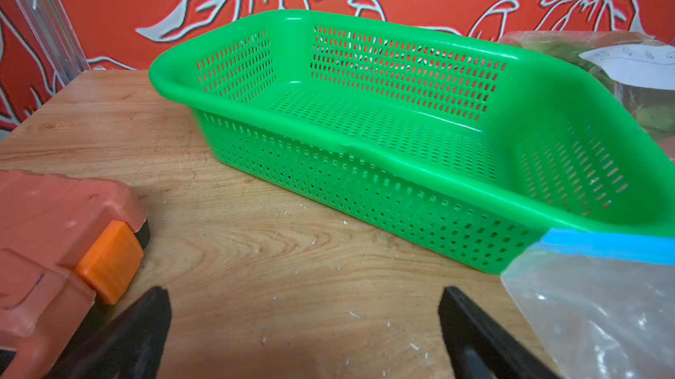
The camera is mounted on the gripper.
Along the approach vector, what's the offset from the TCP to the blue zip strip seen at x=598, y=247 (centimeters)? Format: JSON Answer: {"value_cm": 2.5}
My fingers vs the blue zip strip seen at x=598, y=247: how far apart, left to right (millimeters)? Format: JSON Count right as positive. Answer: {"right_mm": 131}
